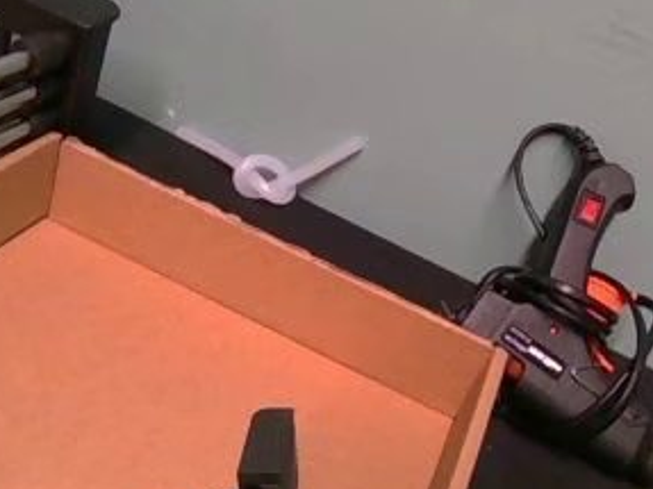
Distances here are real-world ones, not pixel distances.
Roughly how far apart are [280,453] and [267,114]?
0.304 metres

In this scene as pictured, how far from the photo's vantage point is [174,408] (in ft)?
1.082

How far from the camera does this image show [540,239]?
0.414 metres

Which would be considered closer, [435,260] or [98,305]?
[98,305]

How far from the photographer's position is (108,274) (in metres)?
0.377

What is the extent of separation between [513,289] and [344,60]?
0.141 metres

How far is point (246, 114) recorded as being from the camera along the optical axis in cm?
46.2

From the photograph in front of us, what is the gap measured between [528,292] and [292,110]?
6.29 inches

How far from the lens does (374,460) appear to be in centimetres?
33.3

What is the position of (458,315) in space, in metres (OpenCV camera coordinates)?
(0.054, 0.028, 0.363)

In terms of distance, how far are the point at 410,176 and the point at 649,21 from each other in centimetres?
13.7

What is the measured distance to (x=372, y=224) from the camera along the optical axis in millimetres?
457

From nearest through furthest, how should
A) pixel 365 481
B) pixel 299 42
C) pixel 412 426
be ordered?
1. pixel 365 481
2. pixel 412 426
3. pixel 299 42

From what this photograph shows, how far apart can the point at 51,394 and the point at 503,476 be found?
0.542ft

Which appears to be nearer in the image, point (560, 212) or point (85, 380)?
point (85, 380)

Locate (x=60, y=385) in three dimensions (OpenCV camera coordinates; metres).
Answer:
(-0.089, 0.047, 0.324)

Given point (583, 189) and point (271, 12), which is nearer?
point (583, 189)

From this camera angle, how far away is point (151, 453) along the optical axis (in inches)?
12.24

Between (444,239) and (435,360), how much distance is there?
10.2 centimetres

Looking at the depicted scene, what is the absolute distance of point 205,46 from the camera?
45.6cm

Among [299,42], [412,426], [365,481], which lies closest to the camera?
[365,481]

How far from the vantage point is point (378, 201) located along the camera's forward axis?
1.475ft

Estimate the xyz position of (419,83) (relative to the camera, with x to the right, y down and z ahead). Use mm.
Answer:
(44, -76, 413)
